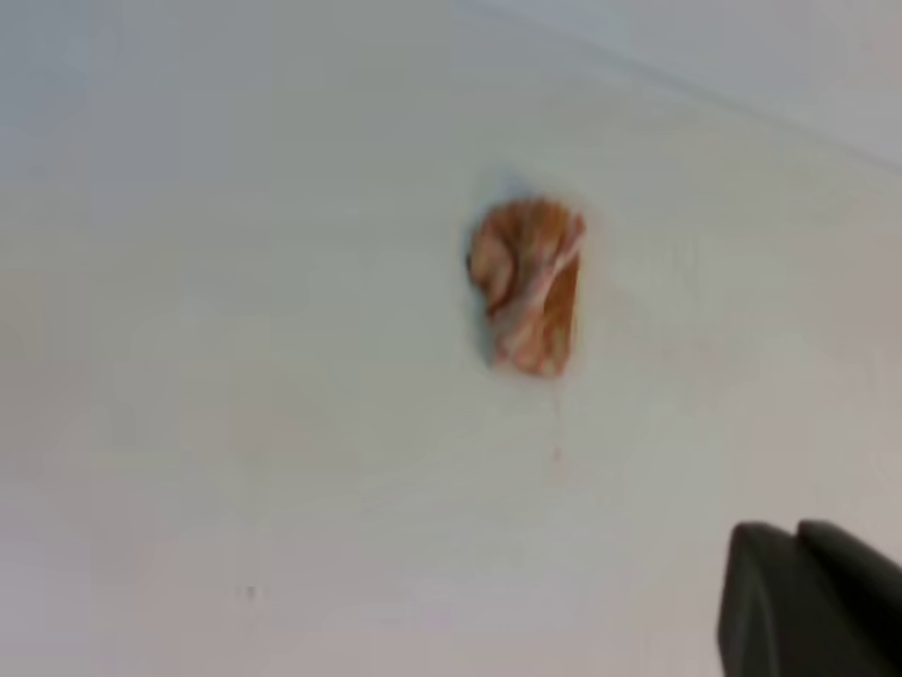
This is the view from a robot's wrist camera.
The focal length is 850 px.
Would you mind estimating how wide the rag is, in cm? Maybe 6.3 centimeters.
Can you tell how far the rag is from the camera, in cm? Estimated at 47.5 centimeters.
What is the real-world size of the rag at its longest, in cm? It's 10.2 centimeters long.
